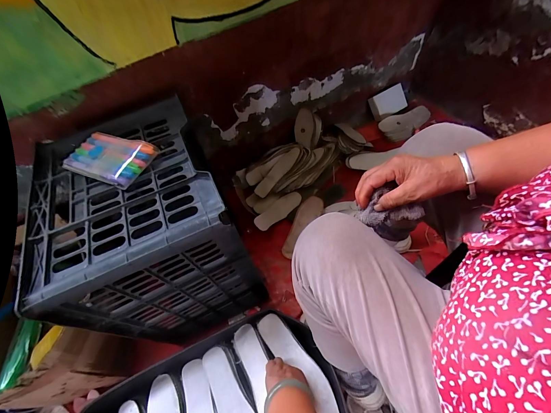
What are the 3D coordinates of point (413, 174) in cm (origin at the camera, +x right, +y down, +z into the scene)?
(17.4, -4.0, 31.8)

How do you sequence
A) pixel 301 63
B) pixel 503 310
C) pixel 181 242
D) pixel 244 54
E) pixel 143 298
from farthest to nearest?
pixel 301 63 > pixel 244 54 > pixel 143 298 > pixel 181 242 > pixel 503 310

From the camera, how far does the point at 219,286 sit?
0.530m

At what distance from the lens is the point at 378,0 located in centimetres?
72.0

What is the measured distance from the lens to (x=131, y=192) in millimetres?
404

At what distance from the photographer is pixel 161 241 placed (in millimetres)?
332

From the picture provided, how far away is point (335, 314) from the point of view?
329 mm

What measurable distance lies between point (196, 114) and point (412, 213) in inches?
24.33

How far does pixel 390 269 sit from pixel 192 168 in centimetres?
32.4

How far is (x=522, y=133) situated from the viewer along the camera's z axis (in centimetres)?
30.8

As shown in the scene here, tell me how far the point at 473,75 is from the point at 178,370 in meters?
1.291

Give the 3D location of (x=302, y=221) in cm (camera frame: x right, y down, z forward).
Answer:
(9.0, 4.8, 83.4)

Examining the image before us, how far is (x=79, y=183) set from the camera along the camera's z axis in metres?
0.419

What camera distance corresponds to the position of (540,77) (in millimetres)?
760

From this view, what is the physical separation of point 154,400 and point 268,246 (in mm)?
471

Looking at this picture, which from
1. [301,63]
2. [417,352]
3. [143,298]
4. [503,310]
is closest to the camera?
[503,310]

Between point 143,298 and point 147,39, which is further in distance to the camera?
point 147,39

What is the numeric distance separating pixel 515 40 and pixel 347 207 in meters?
0.713

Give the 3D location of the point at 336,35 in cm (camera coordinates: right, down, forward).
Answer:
(17.4, -49.1, 72.1)

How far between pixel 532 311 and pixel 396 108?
1094 millimetres

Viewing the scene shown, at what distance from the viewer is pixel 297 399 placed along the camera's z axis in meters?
0.375

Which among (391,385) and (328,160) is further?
(328,160)

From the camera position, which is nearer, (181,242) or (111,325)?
(181,242)
